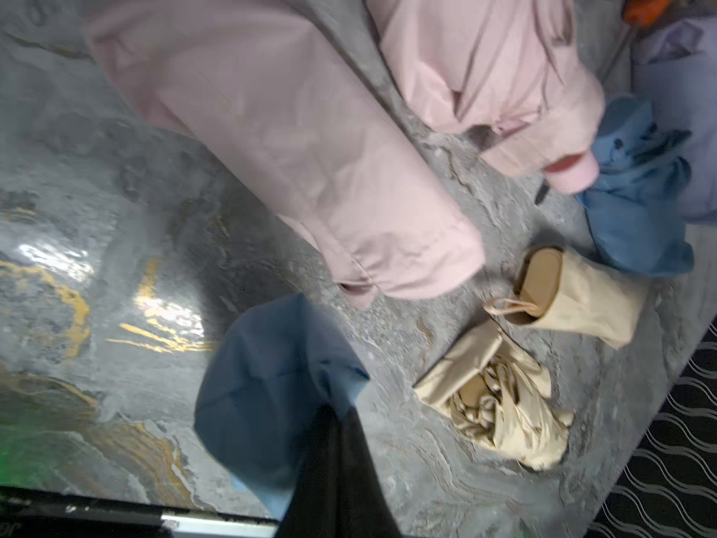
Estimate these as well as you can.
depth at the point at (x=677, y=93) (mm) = 256
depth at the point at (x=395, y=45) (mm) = 134
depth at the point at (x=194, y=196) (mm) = 137
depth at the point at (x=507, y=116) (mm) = 160
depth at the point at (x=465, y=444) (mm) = 320
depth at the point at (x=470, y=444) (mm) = 326
